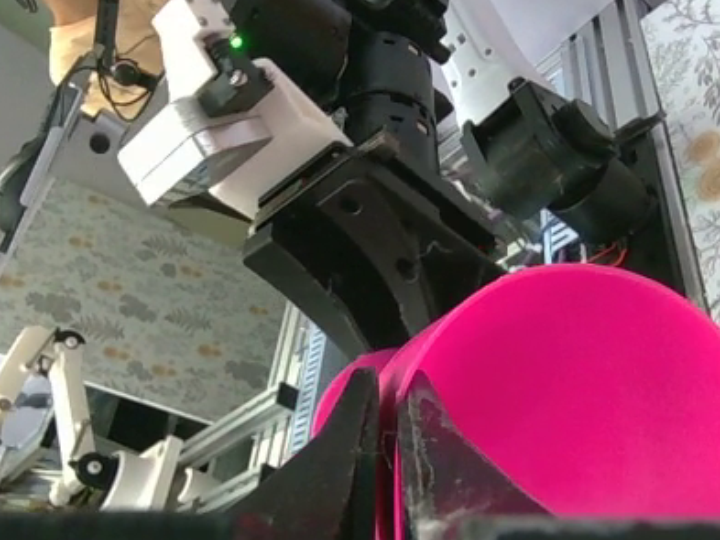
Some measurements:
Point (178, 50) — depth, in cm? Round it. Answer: roughly 25 centimeters
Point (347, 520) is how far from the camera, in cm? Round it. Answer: roughly 7 centimeters
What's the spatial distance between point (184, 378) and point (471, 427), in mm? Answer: roughly 2250 millimeters
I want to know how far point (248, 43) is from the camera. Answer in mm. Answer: roughly 308 millimeters
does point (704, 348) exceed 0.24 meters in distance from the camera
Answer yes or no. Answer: no
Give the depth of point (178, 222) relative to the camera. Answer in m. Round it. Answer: roughly 2.65 meters
